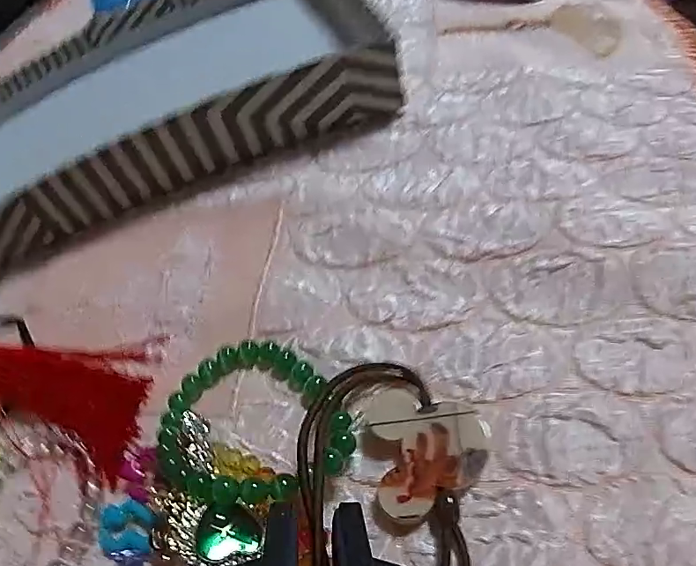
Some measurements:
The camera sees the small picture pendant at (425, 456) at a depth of 13.6 cm.
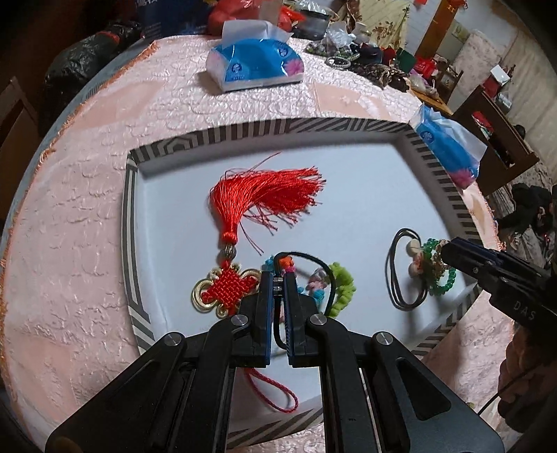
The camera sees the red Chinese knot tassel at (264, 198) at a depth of 17.9 cm.
